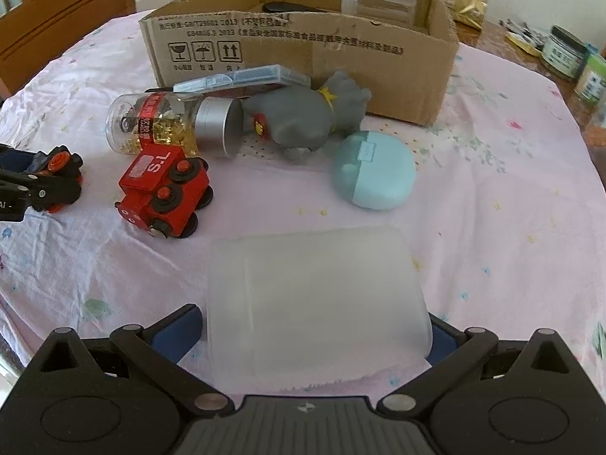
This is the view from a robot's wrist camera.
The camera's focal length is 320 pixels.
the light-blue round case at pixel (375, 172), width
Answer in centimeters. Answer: About 4.9 centimeters
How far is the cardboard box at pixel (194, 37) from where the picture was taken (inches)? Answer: About 8.0 inches
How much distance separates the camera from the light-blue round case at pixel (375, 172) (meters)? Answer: About 0.174 meters
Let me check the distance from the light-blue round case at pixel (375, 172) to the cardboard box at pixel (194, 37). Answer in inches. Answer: About 6.9 inches
